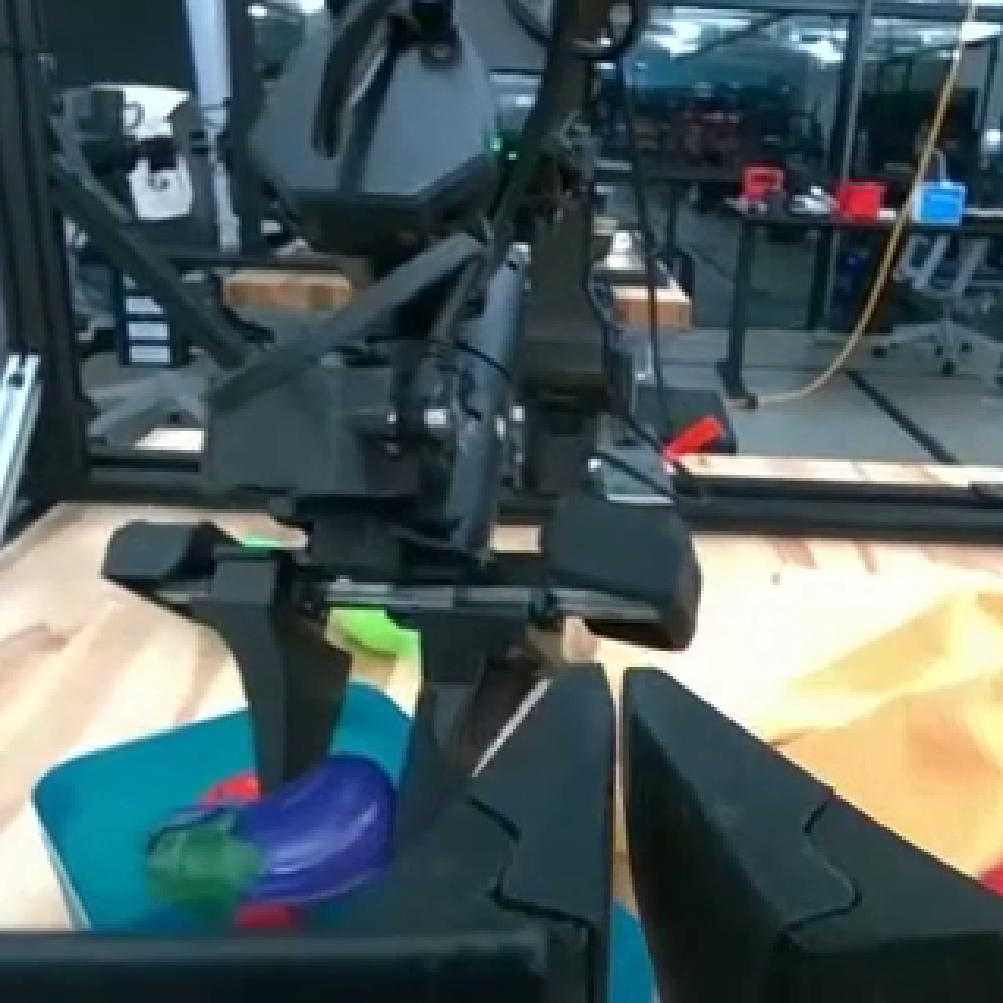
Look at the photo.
### So how long's the purple eggplant @ (290, 847) in inches? Leave out the unit.
2.4

### Before I do anything, I need to know how wide the purple eggplant @ (290, 847) is. Give it in inches. Leave out the unit.
1.1

### Range to the purple eggplant @ (290, 847) in inches? Leave out the unit.
10.1

